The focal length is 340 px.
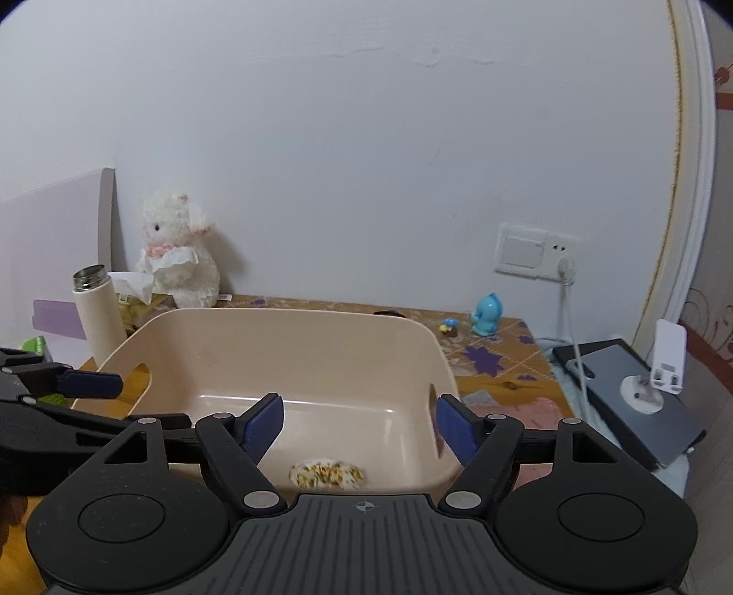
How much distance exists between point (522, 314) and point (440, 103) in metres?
0.421

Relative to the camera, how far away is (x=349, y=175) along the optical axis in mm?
537

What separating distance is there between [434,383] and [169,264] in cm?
45.3

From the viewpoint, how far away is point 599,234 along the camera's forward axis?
529 millimetres

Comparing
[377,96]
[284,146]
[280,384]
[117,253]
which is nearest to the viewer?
[280,384]

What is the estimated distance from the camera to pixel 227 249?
24.36 inches

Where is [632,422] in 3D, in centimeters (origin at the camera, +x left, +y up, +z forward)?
(-43.1, -16.1, 40.8)

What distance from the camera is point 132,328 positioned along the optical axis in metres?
0.442

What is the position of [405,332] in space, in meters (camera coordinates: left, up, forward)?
(-0.041, -0.011, 0.344)

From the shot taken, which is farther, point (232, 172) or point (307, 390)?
point (232, 172)

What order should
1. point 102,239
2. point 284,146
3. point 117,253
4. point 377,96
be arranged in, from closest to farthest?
point 377,96 → point 284,146 → point 102,239 → point 117,253

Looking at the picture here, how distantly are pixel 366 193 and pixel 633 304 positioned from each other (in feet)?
2.018

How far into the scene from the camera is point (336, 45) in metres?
0.426

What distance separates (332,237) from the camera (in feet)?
1.942

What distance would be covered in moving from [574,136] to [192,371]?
695mm

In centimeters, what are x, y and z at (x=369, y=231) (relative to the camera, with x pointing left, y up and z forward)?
(-0.8, 15.7, 58.1)

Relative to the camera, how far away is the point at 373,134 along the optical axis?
1.638 ft

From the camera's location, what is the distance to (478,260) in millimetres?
586

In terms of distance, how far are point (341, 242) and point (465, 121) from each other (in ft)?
0.994

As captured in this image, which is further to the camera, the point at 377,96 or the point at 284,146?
the point at 284,146

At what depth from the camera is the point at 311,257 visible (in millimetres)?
613

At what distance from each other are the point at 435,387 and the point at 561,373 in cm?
39.7
